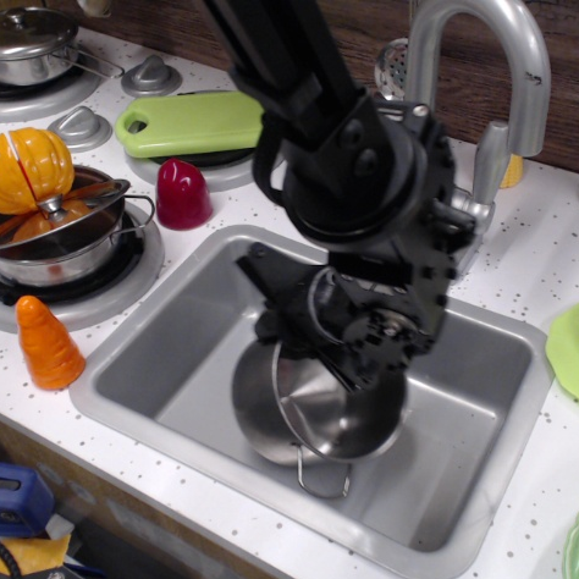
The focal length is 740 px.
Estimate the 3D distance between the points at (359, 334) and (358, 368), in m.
0.093
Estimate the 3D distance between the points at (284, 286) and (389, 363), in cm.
8.3
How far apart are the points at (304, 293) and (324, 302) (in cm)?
4.2
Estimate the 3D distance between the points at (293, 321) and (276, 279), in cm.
2.5
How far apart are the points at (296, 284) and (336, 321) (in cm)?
6.5
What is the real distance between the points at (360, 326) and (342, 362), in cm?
10.1
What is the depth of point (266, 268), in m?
0.402
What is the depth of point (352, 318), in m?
0.334
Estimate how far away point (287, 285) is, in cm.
40.5
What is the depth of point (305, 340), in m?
0.405
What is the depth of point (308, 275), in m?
0.411
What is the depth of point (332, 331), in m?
0.362
